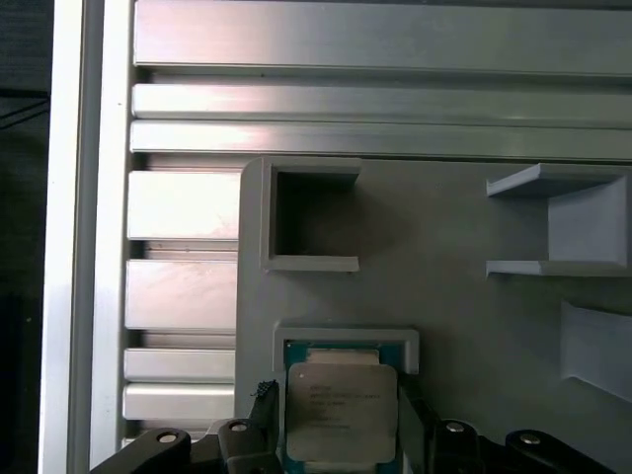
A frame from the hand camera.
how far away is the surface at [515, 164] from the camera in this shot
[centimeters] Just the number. 17.4
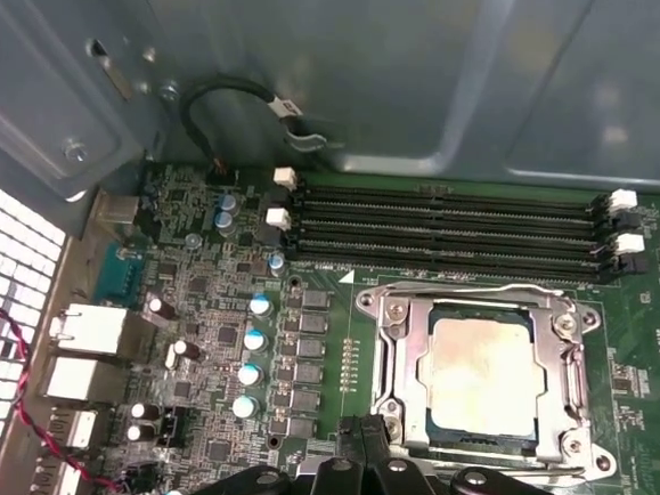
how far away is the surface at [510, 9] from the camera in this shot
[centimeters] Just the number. 13.2
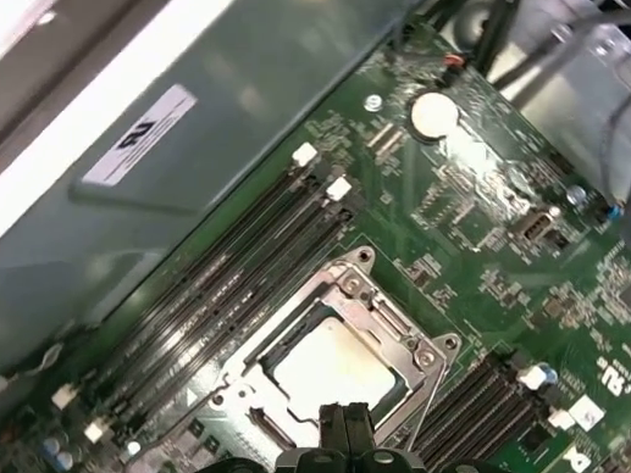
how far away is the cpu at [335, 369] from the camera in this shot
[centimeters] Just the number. 21.3
